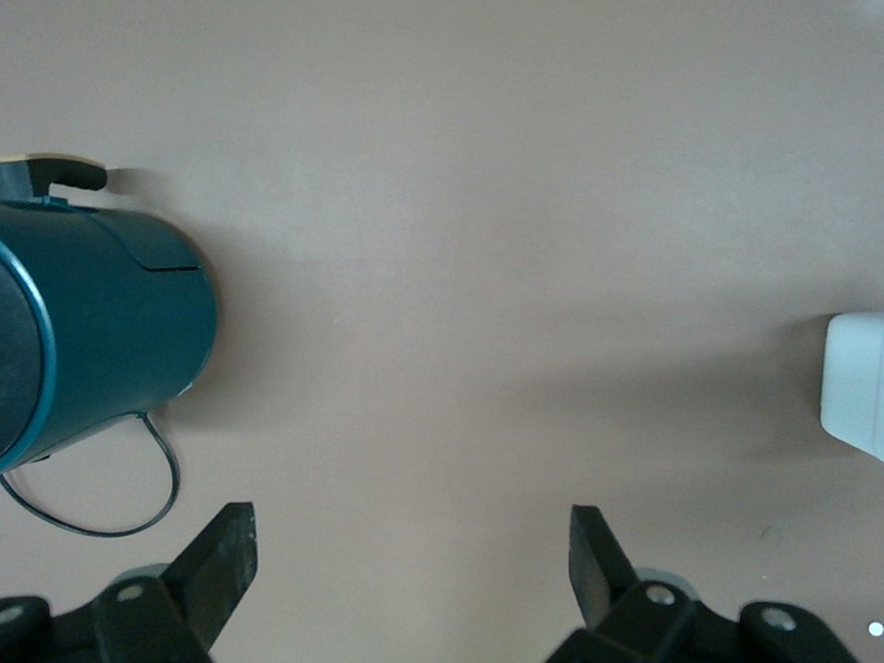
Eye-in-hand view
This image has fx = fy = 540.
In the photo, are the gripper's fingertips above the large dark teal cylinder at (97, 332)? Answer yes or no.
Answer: No.
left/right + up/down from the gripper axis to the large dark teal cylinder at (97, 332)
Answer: 263 millimetres left; 44 millimetres up.
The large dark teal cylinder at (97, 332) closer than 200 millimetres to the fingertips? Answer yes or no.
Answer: No.
